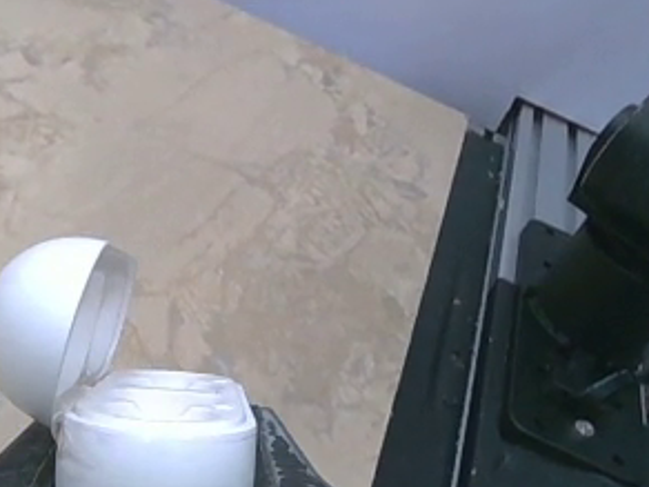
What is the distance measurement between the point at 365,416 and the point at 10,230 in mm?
186

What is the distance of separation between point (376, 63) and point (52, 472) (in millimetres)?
661

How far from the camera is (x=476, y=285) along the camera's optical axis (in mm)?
519

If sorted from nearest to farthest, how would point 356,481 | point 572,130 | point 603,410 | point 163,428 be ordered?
point 163,428, point 356,481, point 603,410, point 572,130

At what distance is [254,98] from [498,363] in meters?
0.247

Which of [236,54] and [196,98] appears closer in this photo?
[196,98]

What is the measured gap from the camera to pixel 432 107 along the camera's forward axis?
2.250 ft

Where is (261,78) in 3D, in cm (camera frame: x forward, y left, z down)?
(61.4, 4.5, -11.5)

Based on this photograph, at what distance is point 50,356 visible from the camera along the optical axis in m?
0.101

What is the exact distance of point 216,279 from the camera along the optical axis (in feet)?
1.397

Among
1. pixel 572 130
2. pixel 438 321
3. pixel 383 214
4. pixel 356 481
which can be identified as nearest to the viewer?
pixel 356 481

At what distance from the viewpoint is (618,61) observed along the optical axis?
27.74 inches

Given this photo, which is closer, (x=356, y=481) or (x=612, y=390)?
(x=356, y=481)

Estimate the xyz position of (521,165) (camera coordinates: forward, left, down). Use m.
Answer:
(0.654, -0.140, -0.055)

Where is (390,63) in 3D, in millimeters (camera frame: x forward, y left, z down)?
(737, -52, -148)

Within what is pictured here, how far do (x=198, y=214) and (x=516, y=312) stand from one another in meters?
0.183

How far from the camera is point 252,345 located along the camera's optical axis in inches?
15.73

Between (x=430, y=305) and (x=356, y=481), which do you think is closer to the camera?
(x=356, y=481)

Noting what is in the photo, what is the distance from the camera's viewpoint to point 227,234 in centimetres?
45.8

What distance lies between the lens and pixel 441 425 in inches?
16.26

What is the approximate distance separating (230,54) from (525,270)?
0.844ft

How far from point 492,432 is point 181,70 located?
31.6cm

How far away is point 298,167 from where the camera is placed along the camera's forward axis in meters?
0.541
